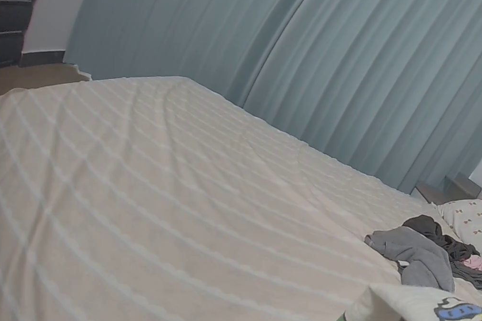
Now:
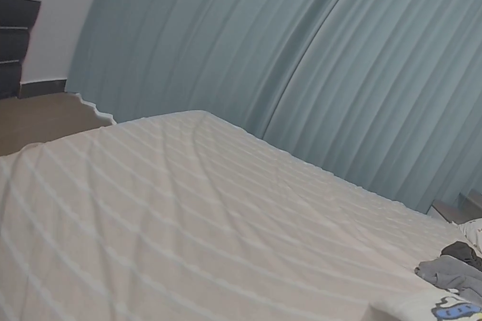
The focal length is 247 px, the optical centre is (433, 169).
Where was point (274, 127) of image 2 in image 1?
[254, 97]
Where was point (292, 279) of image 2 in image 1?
[215, 221]
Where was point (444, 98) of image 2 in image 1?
[430, 75]
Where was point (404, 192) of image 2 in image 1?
[386, 170]
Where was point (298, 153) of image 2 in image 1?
[277, 123]
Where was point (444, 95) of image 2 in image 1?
[430, 72]
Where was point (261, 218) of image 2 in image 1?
[207, 167]
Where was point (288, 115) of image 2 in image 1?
[269, 86]
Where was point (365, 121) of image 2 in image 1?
[346, 94]
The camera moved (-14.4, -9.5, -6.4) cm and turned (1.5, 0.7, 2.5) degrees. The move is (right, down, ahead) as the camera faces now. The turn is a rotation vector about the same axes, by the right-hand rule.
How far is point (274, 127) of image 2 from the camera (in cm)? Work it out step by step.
Match in image 1: (254, 97)
Lens distortion: too large to triangulate
Depth ≈ 129.0 cm
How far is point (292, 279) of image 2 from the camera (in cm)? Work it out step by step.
Match in image 1: (215, 221)
Lens distortion: too large to triangulate
Depth ≈ 44.4 cm
